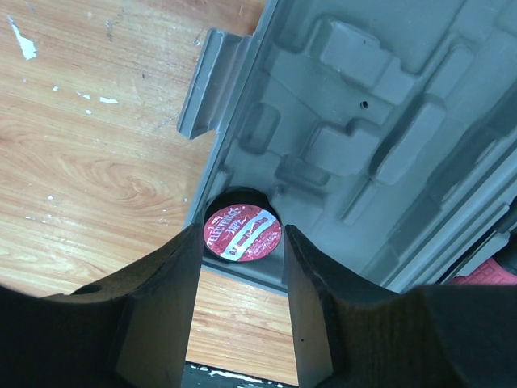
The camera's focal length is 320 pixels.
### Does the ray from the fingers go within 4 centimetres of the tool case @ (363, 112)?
No.

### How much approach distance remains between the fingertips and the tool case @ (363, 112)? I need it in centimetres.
3.7

